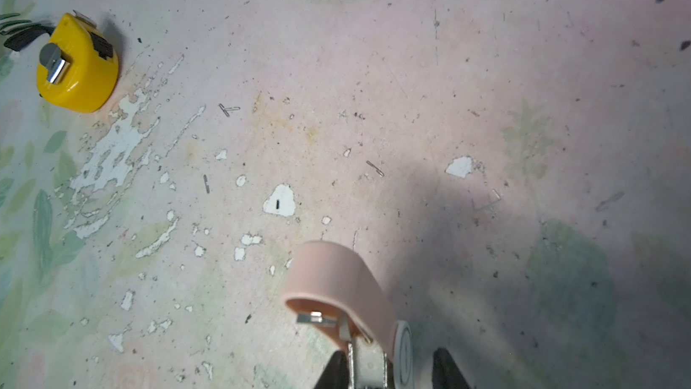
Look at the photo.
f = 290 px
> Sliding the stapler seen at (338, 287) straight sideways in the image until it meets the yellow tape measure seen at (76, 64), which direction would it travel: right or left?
Left
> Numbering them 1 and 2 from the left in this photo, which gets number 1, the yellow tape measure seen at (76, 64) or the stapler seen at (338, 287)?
The yellow tape measure
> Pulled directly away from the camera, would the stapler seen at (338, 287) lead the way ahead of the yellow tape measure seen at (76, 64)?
No
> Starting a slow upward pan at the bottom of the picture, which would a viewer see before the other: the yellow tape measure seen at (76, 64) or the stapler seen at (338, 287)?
The stapler
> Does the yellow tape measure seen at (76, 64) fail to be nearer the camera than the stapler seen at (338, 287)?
Yes
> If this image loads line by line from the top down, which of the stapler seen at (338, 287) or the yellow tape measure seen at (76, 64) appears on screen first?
The yellow tape measure
